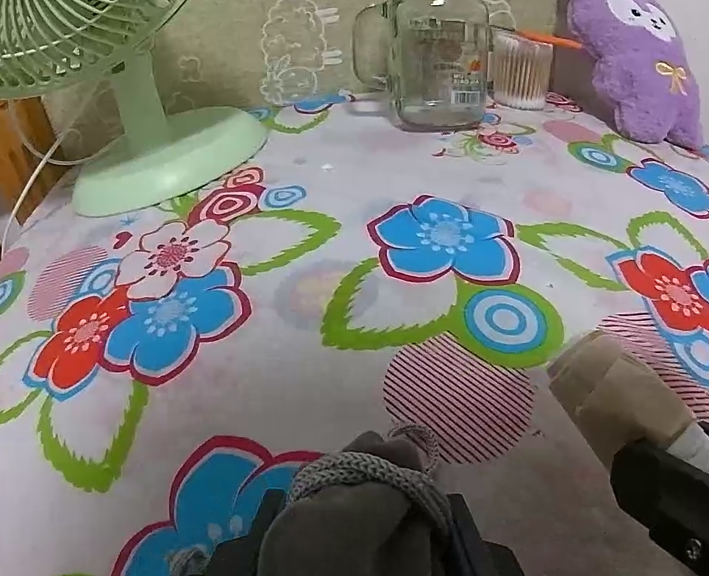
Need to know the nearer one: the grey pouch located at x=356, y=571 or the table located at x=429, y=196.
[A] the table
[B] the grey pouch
[B]
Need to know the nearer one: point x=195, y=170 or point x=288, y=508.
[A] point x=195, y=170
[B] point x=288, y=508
[B]
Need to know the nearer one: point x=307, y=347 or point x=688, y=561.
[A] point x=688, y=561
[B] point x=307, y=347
[A]
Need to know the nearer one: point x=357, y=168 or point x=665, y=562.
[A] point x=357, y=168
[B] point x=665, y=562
[B]
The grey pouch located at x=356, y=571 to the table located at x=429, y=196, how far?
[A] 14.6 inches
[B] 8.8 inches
[B]
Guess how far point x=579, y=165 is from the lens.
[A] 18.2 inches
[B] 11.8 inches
[B]
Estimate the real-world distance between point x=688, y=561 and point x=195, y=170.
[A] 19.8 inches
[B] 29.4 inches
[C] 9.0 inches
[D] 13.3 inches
[D]
